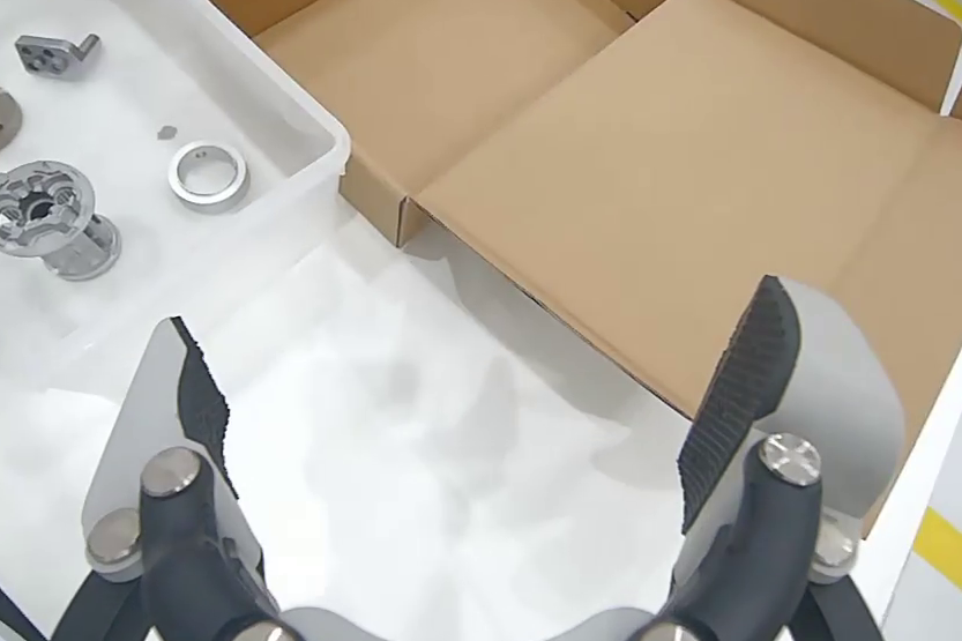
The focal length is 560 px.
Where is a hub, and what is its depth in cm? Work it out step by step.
Pixel: (42, 215)
Edge pixels: (36, 257), (75, 167)
Span in the image = √((75 - 36)² + (257 - 167)²) = 98 px
Physical span ≈ 5.2 cm
Distance = focal length · physical span / span in the image = 560 · 5.2 / 98 = 29.7 cm
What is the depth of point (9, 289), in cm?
31.9
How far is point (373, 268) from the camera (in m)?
0.362
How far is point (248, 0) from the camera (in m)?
0.399
